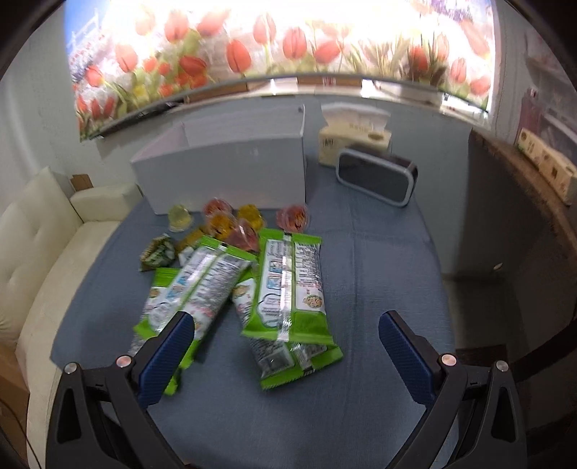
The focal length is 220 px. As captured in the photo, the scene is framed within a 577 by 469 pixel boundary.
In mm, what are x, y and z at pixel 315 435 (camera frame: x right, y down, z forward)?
(27, 163, 142)

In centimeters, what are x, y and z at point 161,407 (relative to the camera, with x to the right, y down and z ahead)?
(-12.7, 16.3, 15.9)

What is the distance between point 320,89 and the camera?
0.497 m

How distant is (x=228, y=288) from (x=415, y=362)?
0.196 metres

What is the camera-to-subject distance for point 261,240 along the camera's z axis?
0.274 meters

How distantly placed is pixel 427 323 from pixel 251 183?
0.961 ft

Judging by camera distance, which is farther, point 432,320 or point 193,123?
point 193,123

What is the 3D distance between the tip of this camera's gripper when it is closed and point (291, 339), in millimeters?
66

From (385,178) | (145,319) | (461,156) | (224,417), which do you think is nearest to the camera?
(224,417)

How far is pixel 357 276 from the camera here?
0.250 m

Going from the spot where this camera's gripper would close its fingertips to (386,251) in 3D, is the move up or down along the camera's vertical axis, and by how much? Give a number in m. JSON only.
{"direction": "up", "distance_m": 0.034}

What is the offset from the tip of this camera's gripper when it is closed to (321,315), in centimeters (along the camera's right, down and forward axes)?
(3.3, 2.5, 6.8)

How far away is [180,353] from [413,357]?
0.102 metres

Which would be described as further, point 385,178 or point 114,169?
point 114,169

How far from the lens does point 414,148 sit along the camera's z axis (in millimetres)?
501

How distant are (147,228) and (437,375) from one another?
1.405 ft

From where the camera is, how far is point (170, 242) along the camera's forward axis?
0.278m

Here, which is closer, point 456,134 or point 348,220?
point 348,220

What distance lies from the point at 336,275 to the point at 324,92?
480mm

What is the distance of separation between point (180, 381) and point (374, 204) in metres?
0.362

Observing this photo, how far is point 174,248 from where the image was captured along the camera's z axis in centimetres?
28.5

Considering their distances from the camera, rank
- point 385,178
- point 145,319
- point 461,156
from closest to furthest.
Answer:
point 145,319 < point 385,178 < point 461,156

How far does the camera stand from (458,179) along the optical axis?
0.518 m

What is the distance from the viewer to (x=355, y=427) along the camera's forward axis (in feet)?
0.467

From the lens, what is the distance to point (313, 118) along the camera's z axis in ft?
1.682

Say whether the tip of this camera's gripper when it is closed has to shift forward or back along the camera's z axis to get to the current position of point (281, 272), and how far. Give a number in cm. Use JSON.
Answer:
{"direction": "forward", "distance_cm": 9.6}

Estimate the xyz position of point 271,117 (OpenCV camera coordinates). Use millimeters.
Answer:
(-28, -275, 406)
